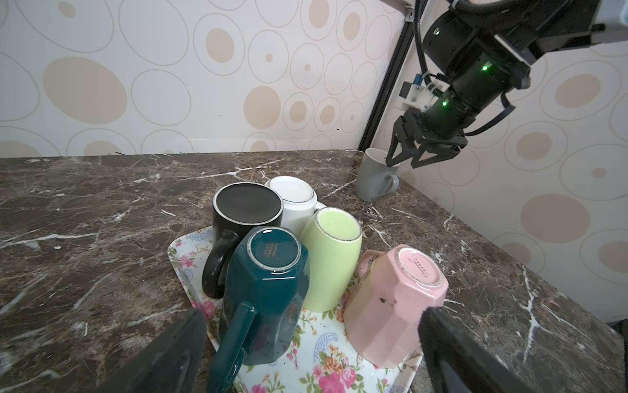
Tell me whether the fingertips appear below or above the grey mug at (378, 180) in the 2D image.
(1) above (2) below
2
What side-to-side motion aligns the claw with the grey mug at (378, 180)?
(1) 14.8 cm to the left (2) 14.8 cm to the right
2
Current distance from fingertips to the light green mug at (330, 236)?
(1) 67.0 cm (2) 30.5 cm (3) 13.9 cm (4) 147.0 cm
3
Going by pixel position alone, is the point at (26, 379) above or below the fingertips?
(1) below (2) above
1
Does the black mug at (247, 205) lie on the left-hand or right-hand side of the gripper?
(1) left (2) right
1
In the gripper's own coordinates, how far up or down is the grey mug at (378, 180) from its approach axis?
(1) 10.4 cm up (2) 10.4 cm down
2
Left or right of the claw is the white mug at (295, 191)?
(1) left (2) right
1
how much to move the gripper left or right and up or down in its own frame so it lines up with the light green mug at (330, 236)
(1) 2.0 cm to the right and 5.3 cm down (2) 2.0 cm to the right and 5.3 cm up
1
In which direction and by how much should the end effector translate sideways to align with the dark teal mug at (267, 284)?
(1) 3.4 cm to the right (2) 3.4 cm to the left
2
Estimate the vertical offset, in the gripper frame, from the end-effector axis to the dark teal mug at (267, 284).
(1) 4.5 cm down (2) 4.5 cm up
1
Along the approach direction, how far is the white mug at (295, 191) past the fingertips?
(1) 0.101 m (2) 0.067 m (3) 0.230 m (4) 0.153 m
3
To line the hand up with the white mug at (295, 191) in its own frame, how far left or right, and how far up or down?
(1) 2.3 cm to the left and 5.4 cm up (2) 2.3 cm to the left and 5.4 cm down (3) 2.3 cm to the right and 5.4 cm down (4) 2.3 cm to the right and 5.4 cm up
2
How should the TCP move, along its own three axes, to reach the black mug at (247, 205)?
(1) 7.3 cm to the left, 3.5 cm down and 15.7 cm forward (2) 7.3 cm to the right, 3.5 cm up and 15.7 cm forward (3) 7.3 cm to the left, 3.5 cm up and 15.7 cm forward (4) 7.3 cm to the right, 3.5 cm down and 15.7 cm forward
1
